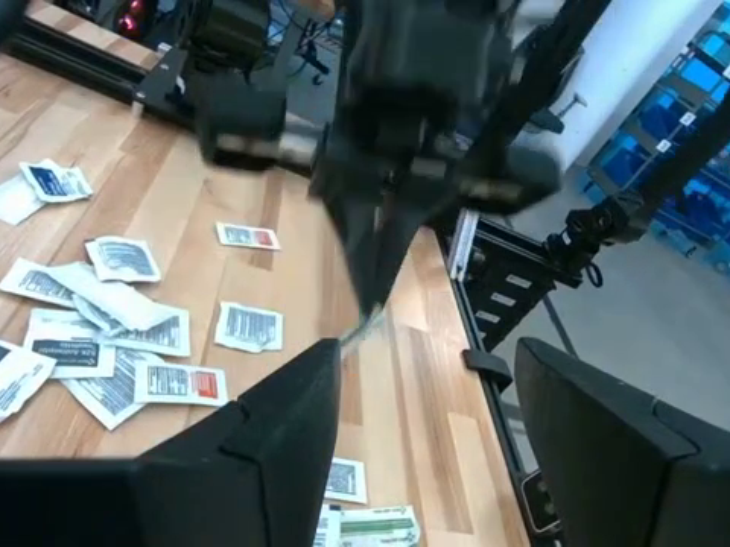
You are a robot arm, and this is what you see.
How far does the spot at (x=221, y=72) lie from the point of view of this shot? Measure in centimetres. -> The camera is 57.6 cm from the spot at (x=221, y=72).
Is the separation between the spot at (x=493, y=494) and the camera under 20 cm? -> no
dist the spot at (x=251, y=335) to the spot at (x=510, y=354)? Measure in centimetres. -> My estimate is 191.3 cm.
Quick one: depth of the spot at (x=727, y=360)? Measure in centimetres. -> That's 321.7 cm.
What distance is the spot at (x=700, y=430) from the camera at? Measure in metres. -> Looks like 0.063 m.
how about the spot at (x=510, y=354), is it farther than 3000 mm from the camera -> no
